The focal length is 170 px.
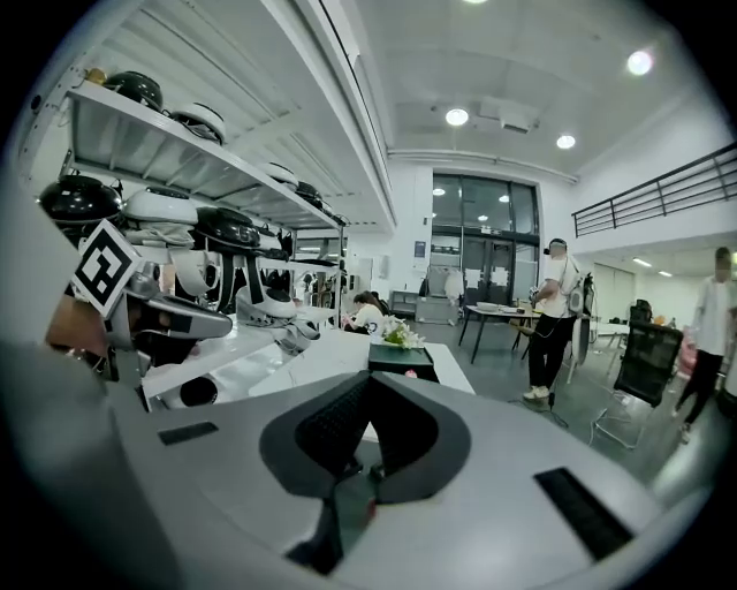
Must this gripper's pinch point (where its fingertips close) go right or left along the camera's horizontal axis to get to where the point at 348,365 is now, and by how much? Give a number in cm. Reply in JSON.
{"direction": "left", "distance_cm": 8.6}

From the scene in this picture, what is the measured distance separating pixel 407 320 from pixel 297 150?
4.216 meters

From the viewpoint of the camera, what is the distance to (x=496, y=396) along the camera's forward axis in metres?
1.429

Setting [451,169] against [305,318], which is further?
[451,169]

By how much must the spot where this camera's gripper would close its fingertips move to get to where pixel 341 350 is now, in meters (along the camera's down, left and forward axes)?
(0.234, 0.136, 0.690)

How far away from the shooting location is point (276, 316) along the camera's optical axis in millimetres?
1009

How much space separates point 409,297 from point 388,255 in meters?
1.335

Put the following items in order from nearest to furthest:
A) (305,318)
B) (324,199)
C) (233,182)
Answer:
(233,182) < (305,318) < (324,199)

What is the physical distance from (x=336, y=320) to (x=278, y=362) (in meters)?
0.707

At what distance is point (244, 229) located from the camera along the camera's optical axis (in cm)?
63.7

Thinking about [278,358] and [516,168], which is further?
[516,168]

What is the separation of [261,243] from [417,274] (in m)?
4.294

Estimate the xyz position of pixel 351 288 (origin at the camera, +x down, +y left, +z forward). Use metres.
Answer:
(-0.049, 0.530, 4.654)

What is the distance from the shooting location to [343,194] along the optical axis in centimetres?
311.1

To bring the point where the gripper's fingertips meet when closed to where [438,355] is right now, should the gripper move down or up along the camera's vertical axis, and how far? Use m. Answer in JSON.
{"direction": "down", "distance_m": 0.276}

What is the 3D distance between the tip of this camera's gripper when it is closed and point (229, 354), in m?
0.857

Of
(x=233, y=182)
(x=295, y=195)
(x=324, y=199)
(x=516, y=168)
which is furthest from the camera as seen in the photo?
(x=516, y=168)

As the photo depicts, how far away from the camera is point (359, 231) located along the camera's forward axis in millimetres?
5065

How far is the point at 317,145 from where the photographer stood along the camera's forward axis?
179.2cm

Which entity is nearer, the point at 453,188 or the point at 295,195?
the point at 295,195

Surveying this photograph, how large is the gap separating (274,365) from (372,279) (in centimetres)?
380.4

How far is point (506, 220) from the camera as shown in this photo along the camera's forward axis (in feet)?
13.996

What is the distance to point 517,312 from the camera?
210.3 cm

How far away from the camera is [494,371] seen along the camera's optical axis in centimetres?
194.2

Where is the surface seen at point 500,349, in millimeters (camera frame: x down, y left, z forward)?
(1065, -2312, 2628)

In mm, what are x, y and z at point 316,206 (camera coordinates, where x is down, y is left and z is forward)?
(-650, 431, 1246)

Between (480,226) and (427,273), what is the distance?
7.163 ft
